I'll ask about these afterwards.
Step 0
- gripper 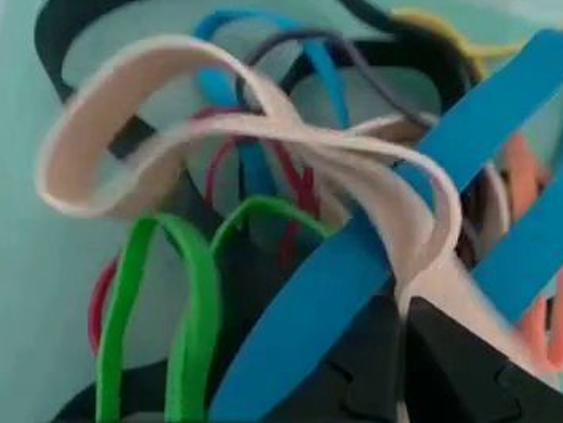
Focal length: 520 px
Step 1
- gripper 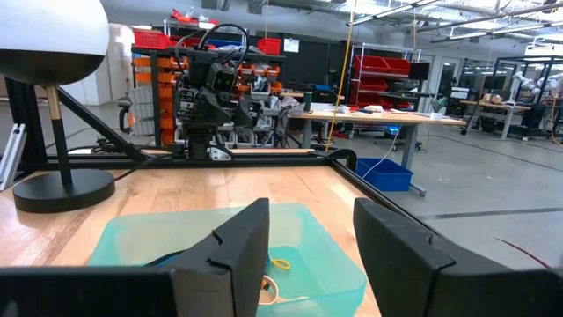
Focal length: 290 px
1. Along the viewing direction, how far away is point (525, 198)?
283.5 centimeters.
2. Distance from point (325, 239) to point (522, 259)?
220.9 centimeters.
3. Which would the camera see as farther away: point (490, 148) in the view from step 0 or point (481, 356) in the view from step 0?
Point (490, 148) in the view from step 0.
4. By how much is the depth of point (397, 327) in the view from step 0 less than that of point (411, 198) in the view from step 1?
258.7 centimeters.
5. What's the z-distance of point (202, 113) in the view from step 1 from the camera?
55.2 centimeters.
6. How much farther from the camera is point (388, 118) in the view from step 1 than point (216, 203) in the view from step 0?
238.6 centimeters.
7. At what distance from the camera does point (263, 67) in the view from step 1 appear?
224.4 centimeters.
